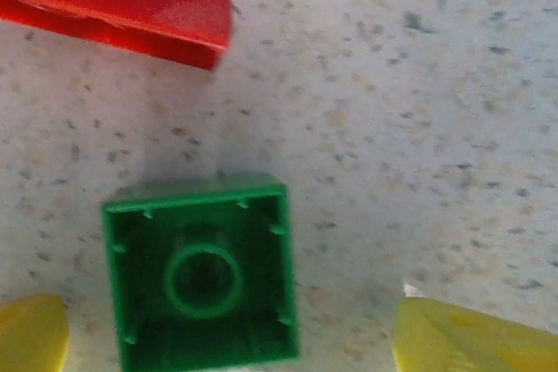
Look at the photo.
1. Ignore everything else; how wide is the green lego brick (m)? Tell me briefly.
The real-world width of the green lego brick is close to 0.031 m.
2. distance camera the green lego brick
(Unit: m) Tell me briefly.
The green lego brick lies at roughly 0.091 m from the camera.
